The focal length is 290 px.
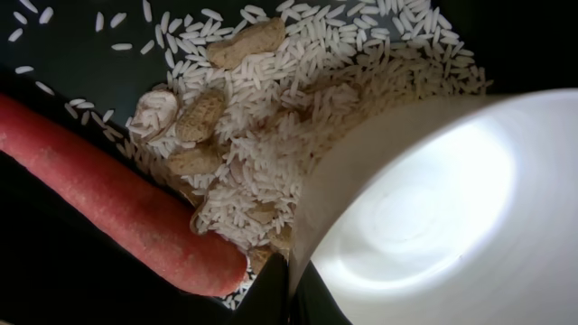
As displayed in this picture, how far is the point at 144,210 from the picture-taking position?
111 mm

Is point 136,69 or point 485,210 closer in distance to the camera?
point 136,69

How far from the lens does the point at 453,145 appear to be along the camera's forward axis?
11.3 centimetres

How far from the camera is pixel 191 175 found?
117 mm

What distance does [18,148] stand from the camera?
10.0 cm

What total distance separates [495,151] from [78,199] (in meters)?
0.158

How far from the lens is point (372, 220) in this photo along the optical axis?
0.125 m

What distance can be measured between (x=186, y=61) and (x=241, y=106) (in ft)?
0.082

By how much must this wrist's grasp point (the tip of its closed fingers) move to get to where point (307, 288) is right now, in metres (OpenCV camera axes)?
(0.005, -0.004, -0.026)

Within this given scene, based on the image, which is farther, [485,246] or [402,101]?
[485,246]

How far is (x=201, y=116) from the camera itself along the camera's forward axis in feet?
0.333

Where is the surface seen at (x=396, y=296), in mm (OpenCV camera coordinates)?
(49, 62, 136)

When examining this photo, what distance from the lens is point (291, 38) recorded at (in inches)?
3.96

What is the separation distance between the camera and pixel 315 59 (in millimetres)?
103

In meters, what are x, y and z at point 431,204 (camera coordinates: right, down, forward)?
(0.060, 0.018, 0.124)

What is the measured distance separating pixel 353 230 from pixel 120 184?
3.72 inches

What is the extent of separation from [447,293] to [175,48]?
154 mm

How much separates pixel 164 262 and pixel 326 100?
0.283 ft

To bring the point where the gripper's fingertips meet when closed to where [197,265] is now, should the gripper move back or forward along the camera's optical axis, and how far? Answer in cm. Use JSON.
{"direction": "forward", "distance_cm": 1.9}

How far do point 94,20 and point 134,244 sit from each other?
8.0cm

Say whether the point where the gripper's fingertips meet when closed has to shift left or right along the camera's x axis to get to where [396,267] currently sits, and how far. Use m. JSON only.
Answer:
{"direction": "right", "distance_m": 0.051}

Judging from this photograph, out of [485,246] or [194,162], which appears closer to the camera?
[194,162]

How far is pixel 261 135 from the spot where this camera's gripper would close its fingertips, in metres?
0.046

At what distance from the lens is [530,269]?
0.122 meters

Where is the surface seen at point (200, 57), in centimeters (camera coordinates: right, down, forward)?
(-3.1, -3.8, 10.4)
